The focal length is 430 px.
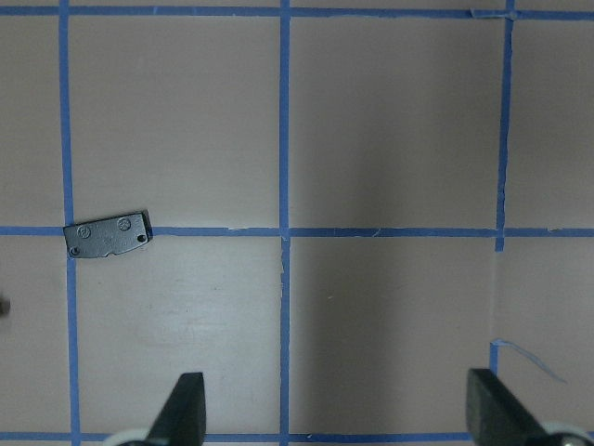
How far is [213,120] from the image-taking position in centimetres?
46.4

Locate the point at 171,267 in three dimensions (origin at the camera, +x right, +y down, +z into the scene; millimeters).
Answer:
(-149, 47, 484)

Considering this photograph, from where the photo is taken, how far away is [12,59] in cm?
45.1

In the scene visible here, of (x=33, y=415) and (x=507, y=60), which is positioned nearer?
(x=507, y=60)

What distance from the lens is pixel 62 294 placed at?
19.15 inches

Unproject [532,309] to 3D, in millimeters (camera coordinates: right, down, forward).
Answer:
(266, 99, 506)

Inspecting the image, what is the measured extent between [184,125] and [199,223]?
0.349 feet

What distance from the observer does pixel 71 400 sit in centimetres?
49.6

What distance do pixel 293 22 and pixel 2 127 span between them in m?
0.330

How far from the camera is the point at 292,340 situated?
0.501 metres

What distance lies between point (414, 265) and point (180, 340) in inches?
11.04

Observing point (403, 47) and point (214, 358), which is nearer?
point (403, 47)

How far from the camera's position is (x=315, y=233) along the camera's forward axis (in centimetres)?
48.5

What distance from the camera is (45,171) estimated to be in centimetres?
46.8

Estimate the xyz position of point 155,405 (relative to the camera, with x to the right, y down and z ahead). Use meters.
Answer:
(-0.174, 0.211, 0.506)

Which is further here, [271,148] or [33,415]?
[33,415]

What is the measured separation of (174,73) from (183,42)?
3.3 cm

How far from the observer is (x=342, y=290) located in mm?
495

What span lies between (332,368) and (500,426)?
0.407m

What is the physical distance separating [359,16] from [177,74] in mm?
200

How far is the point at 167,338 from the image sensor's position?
1.625 ft
